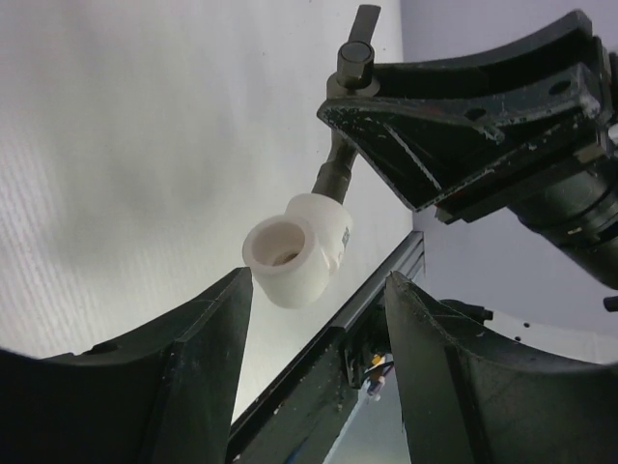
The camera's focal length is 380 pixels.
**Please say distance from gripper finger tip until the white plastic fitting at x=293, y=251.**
3.3 cm

